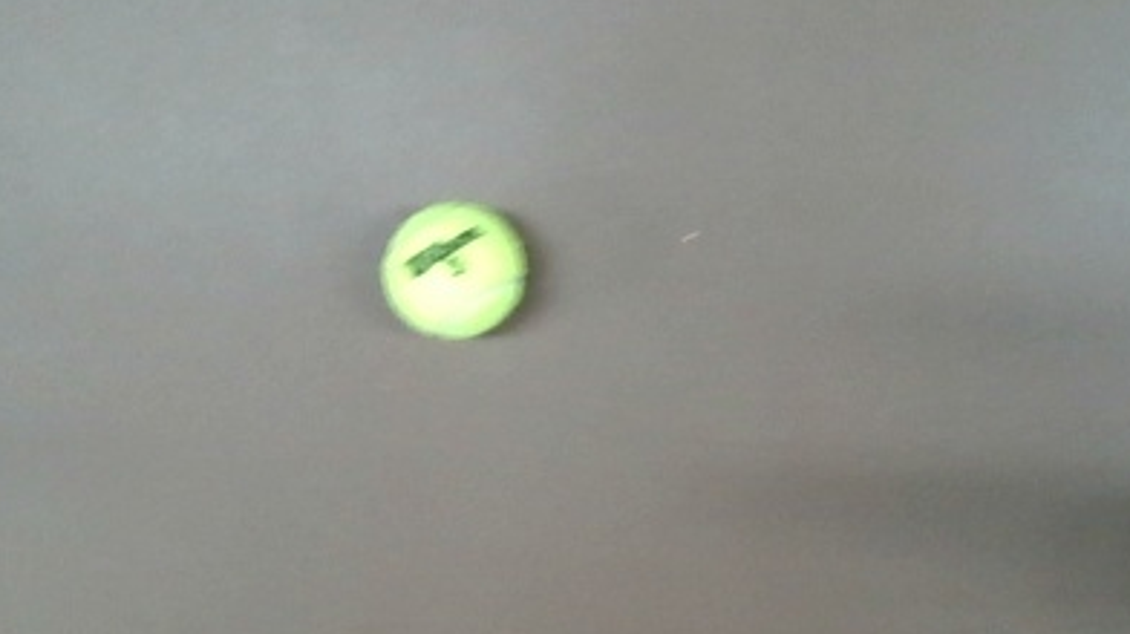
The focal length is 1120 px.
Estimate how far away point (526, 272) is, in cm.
60.1
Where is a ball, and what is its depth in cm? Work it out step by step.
Location: (451, 272)
Edges: (381, 270), (526, 270)
Span in the image = 526 − 381 = 145 px
Actual span ≈ 7.2 cm
Distance from the camera = focal length × actual span ÷ span in the image = 1120 × 7.2 ÷ 145 = 55.6 cm
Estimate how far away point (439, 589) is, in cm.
63.3
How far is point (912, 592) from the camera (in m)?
0.617
